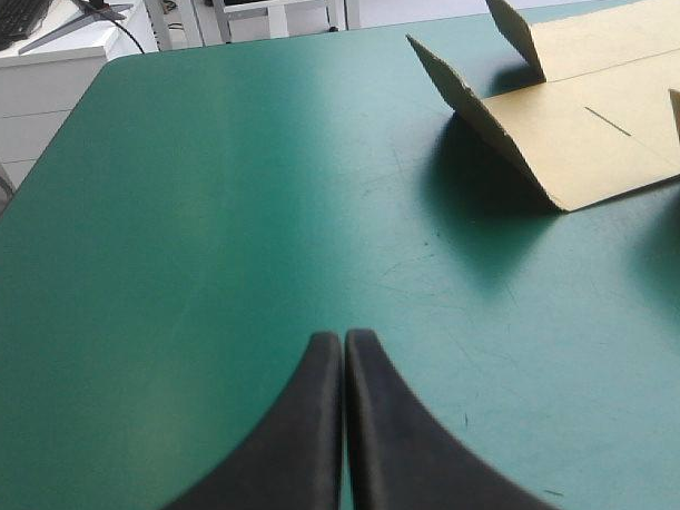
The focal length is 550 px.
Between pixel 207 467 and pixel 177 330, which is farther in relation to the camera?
pixel 177 330

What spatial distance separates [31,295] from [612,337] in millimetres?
393

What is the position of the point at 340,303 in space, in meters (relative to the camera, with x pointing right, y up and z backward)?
(0.000, -0.032, -0.371)

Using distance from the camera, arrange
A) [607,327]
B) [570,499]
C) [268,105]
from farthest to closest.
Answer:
[268,105]
[607,327]
[570,499]

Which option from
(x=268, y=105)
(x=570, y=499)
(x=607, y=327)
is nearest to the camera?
(x=570, y=499)

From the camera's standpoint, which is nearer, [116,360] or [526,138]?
[116,360]

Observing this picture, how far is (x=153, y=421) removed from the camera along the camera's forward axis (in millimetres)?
321

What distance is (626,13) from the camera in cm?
66.1

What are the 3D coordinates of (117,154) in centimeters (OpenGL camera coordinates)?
(-21.9, 10.0, -54.0)

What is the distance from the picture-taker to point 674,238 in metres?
0.385

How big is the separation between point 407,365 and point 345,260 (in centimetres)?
10.1

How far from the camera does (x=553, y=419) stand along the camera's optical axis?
0.978 ft

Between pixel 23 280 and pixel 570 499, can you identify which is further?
pixel 23 280

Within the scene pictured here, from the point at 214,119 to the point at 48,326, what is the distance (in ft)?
0.912

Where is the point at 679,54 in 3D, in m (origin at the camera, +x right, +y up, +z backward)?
(0.357, 0.212, -0.577)

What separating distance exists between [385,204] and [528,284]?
0.429 ft

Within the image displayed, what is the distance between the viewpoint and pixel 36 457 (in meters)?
0.312

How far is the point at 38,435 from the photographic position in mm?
321

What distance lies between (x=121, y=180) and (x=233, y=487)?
48.6 cm

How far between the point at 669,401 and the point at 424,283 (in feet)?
0.497

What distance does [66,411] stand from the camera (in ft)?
1.087

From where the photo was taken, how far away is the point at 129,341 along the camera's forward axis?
0.366 m

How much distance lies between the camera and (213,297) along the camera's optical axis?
1.267 feet
